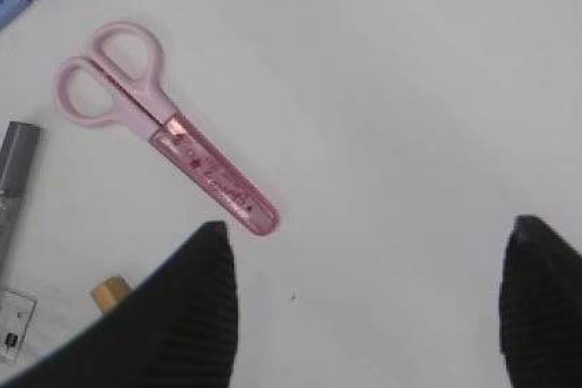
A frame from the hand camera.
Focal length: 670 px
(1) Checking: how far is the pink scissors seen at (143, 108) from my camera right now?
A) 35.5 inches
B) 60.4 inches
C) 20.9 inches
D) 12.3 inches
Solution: D
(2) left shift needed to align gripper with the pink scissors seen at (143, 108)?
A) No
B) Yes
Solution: B
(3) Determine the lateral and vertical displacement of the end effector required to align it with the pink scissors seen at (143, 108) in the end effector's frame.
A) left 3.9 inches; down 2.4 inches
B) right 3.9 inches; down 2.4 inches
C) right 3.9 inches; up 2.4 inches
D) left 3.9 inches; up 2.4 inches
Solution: A
